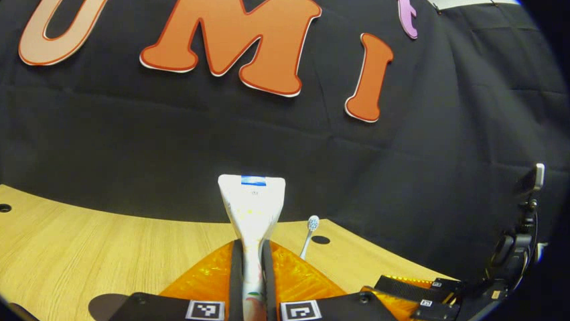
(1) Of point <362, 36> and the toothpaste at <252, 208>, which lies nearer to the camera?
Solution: The toothpaste at <252, 208> is in front.
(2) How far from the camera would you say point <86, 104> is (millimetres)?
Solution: About 276 millimetres.
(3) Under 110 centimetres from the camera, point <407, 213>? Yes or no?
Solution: yes
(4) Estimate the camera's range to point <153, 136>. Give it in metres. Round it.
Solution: I'd estimate 0.38 metres.
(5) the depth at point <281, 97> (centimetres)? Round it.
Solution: 48 centimetres, roughly.
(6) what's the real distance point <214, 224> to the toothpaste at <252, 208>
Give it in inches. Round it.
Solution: They're about 17 inches apart.
